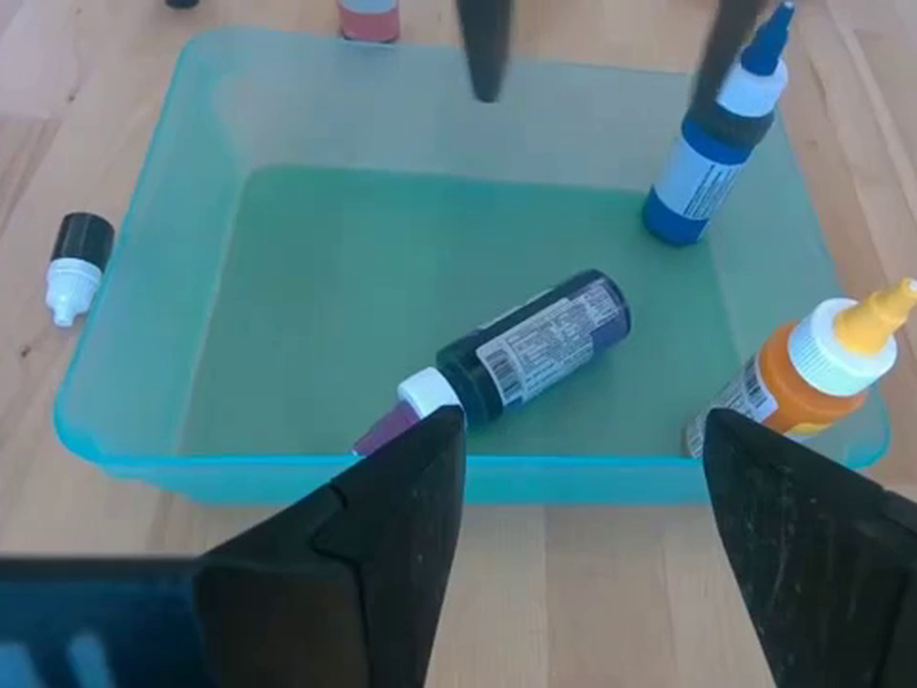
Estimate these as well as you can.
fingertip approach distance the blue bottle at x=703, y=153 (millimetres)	187
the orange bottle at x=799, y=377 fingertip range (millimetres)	117
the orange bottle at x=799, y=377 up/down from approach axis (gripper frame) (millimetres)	down: 24
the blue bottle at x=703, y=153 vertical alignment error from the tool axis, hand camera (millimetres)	up: 38
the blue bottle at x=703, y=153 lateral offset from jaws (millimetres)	right: 67
